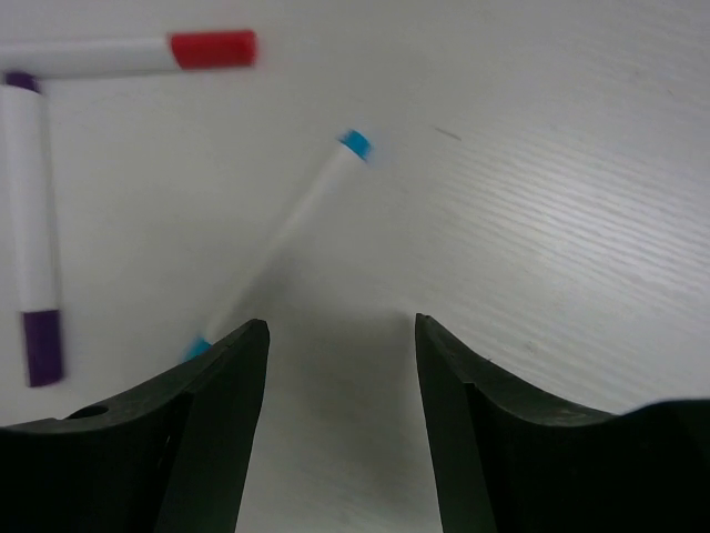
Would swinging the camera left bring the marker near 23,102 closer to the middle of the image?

Yes

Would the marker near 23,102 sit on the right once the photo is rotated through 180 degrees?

Yes

